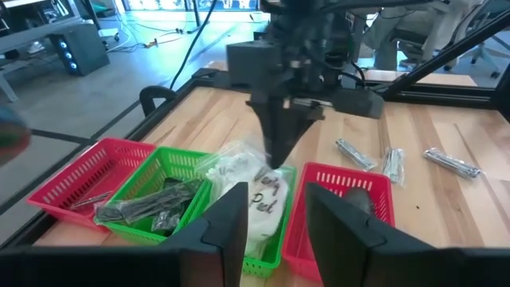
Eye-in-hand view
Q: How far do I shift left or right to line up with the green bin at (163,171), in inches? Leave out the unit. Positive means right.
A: -6.6
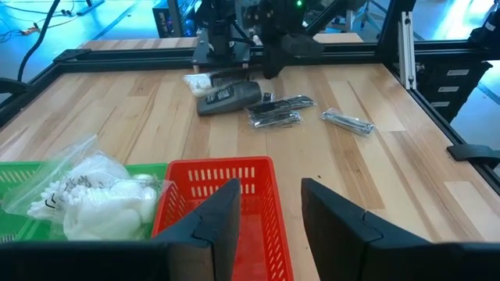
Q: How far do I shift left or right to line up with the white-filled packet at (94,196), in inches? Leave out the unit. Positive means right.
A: -5.8
